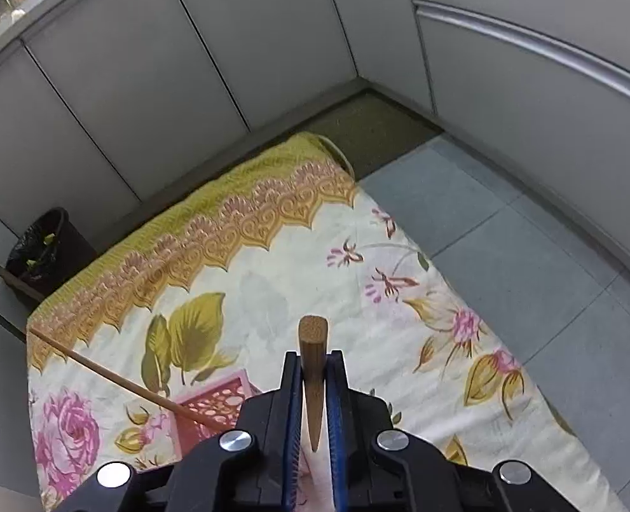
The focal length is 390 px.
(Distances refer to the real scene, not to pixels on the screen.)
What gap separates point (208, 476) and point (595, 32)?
0.619 metres

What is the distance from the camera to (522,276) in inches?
26.97

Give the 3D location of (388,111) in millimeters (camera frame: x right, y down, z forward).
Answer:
(226, -449, 1148)

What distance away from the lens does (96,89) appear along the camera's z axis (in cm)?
84.6

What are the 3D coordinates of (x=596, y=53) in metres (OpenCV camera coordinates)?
(0.397, -0.290, 0.392)

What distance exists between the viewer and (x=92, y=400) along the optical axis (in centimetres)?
43.0

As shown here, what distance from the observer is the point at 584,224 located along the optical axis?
630mm

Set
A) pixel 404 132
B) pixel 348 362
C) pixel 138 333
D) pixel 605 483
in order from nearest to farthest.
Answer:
pixel 605 483 → pixel 348 362 → pixel 138 333 → pixel 404 132

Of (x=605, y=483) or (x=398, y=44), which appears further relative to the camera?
(x=398, y=44)

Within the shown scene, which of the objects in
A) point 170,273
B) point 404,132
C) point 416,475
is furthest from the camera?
point 404,132

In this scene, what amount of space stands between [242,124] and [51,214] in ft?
2.023

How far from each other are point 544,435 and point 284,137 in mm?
1127

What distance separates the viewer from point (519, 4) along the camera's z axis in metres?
0.462

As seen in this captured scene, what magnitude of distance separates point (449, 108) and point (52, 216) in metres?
1.063

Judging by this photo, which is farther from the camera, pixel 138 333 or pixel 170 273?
pixel 170 273

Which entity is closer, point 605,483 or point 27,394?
point 605,483

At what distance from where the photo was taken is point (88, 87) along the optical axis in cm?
82.9

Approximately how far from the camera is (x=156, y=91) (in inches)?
36.72

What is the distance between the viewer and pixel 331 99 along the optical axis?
3.961 ft

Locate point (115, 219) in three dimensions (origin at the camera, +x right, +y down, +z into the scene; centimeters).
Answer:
(-61.9, -11.9, 110.5)

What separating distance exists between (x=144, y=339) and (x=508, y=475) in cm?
48.3

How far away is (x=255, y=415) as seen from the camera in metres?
0.094

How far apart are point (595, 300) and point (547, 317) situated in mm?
110
